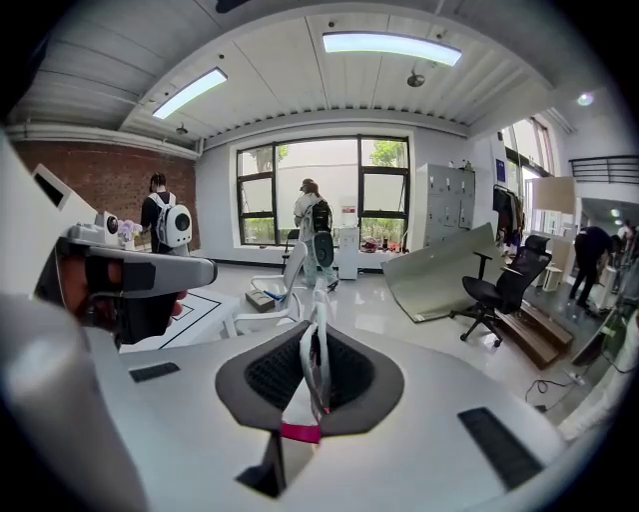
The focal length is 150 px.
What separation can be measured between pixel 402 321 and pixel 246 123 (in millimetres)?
3990

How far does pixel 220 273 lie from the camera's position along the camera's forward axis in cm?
266.3

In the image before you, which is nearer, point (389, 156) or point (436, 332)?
point (436, 332)

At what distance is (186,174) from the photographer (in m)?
2.597

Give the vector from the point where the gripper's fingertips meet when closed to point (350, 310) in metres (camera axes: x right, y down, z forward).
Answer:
(0.406, 0.636, 1.511)

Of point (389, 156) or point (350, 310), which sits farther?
point (389, 156)

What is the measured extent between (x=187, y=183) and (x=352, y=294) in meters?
4.099

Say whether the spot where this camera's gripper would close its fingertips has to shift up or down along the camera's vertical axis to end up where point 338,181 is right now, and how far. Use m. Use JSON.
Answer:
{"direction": "up", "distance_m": 1.342}

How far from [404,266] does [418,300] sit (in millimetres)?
513

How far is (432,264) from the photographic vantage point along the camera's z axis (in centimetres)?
176.2

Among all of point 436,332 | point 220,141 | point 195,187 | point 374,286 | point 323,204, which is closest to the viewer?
point 436,332

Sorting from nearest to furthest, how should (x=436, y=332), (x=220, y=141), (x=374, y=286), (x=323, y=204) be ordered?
(x=436, y=332), (x=323, y=204), (x=374, y=286), (x=220, y=141)

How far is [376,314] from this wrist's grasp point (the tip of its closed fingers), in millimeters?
1694

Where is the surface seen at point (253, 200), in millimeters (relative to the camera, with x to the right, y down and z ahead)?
(-1372, -1077, 3096)

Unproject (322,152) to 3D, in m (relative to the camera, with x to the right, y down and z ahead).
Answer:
(0.143, -1.878, 2.634)

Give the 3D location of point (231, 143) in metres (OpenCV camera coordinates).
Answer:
(-1.780, -2.236, 2.556)

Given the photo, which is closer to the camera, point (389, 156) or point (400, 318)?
point (400, 318)

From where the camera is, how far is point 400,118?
1849 mm

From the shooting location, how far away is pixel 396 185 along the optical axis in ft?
8.285

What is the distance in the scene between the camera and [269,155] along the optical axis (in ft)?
9.145

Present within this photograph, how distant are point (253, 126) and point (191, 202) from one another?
7.236ft

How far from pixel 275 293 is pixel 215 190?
117.98 inches

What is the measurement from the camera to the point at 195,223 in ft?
10.012

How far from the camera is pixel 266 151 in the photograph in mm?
2778

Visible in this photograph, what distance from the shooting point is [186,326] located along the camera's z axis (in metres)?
0.298

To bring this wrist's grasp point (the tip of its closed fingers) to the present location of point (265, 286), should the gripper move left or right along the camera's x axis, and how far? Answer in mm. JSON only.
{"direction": "left", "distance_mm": 425}

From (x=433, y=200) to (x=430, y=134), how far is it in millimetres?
1387
